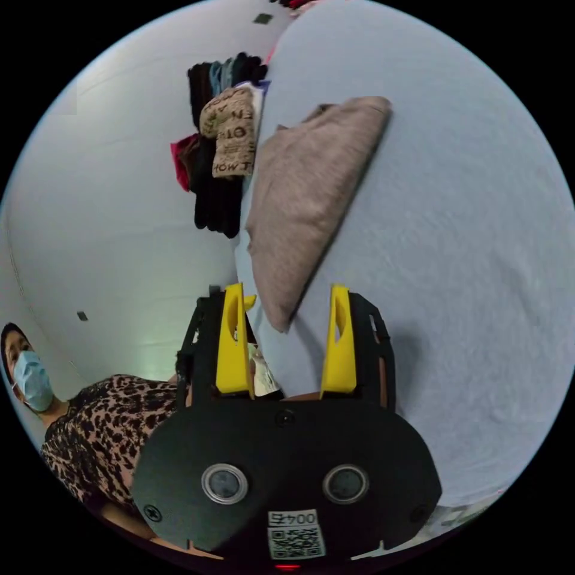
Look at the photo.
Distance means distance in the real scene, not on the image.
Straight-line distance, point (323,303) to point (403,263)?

3.9 inches

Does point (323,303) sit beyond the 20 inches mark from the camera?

no

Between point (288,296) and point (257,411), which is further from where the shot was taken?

point (288,296)

